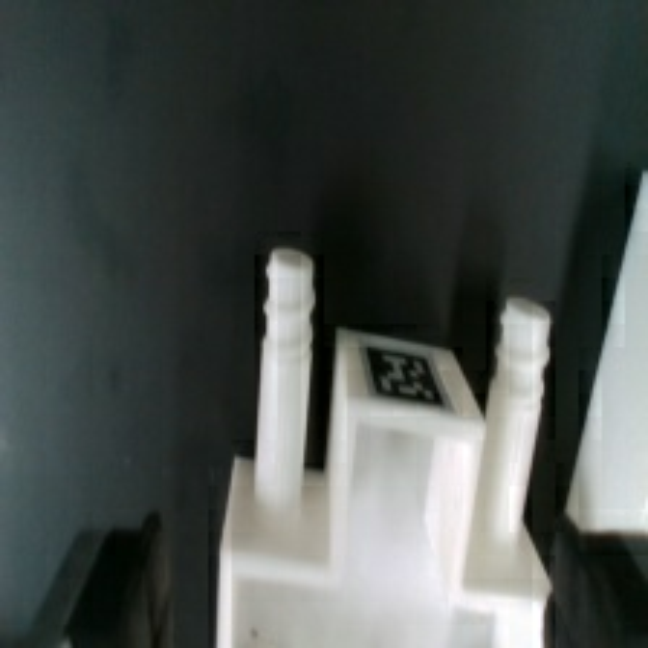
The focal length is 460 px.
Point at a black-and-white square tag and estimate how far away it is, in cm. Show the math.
Location: (397, 374)
Edge pixels: (368, 369), (436, 381)
Apparent size = √((436 − 368)² + (381 − 369)²) = 69 px
Physical size ≈ 2.1 cm
Depth = focal length × physical size ÷ apparent size = 460 × 2.1 ÷ 69 = 14.0 cm
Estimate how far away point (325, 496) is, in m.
0.151
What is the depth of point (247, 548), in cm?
13.3
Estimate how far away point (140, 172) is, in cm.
13.8
